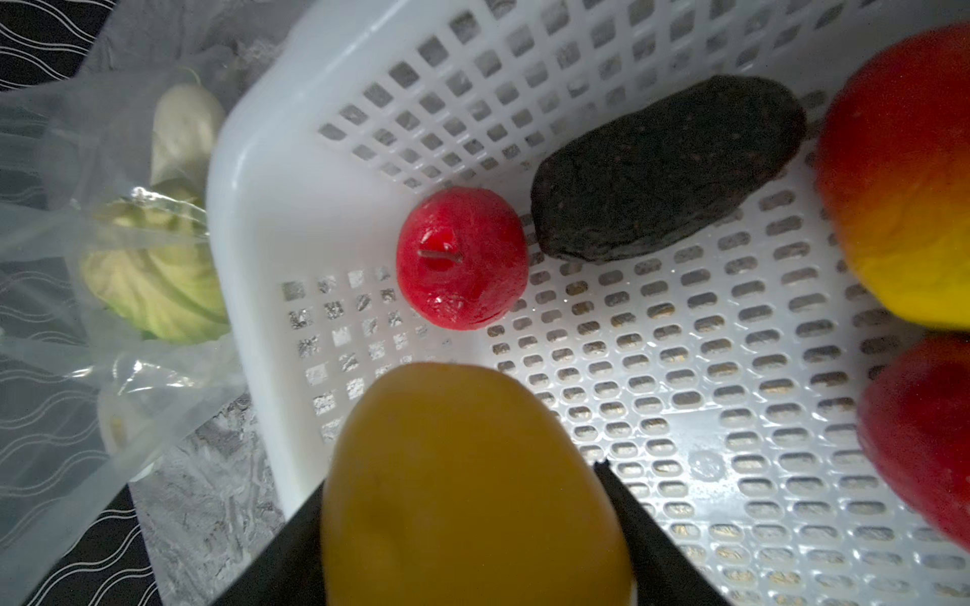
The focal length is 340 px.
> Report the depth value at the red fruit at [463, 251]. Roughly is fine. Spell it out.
one hundred thirty-two millimetres
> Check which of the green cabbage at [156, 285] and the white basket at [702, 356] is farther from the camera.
the green cabbage
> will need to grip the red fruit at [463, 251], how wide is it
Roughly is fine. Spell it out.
fifty-five millimetres
